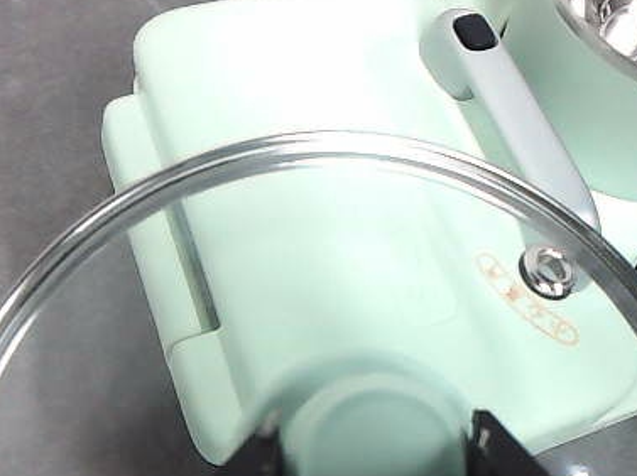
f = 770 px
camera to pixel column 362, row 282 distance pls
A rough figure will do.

~32 cm

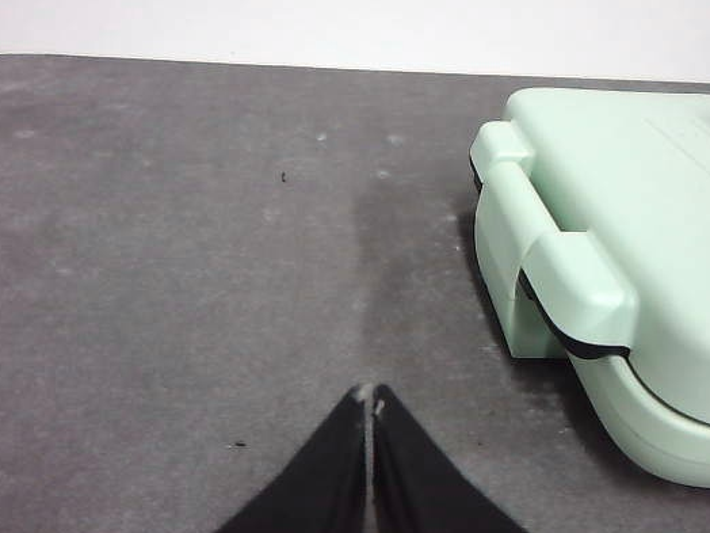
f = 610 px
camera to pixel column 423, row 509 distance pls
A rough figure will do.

~8 cm

